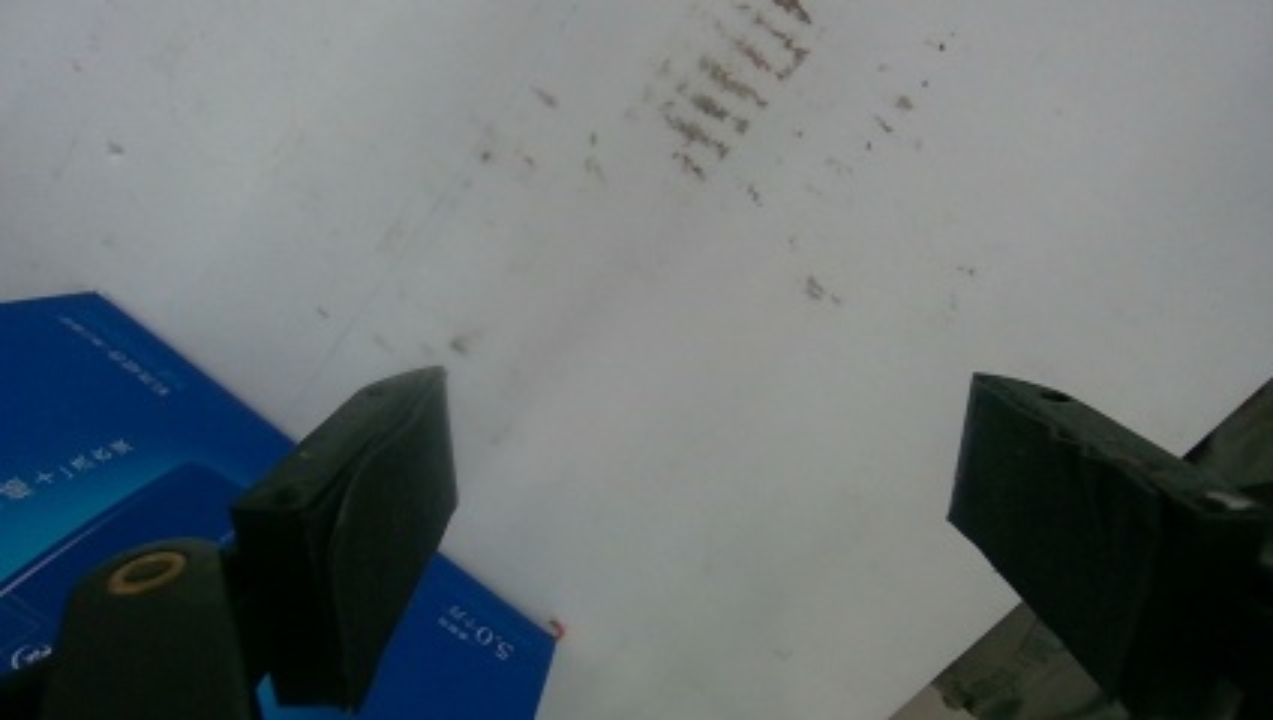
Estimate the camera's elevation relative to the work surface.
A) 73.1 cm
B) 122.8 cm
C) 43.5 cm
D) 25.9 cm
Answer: D) 25.9 cm
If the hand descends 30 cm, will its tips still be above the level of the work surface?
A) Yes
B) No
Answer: B) No
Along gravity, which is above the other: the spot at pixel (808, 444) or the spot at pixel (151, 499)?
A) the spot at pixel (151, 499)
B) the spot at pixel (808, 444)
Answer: A) the spot at pixel (151, 499)
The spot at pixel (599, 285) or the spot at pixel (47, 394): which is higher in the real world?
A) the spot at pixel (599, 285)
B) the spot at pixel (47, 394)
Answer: B) the spot at pixel (47, 394)
